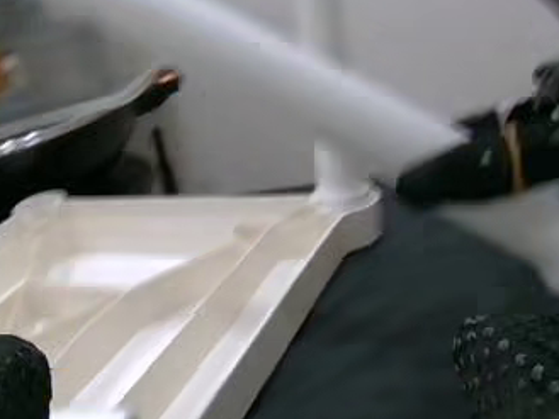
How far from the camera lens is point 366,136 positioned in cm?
33.6

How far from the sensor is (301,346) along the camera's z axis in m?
0.416

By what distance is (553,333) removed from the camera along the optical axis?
0.289 ft

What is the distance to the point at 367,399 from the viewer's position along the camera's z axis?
365mm

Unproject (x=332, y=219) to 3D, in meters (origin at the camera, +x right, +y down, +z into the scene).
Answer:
(0.038, 0.008, 0.515)

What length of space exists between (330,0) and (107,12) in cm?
24.0

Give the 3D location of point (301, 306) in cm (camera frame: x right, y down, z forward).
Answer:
(1.4, 6.2, 44.1)

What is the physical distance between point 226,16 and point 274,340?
18.1cm

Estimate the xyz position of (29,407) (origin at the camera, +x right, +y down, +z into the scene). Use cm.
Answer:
(-3.3, 2.6, 8.6)

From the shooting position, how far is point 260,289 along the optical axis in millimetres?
474

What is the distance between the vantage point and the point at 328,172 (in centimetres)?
54.3

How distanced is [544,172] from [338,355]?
0.156m

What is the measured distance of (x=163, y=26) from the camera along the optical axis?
13.22 inches

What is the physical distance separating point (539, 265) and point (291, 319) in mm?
145

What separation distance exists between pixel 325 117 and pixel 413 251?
0.209 m

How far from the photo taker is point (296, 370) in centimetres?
39.5

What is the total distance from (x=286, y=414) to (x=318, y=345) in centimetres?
6.6

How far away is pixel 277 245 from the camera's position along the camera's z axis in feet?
1.656
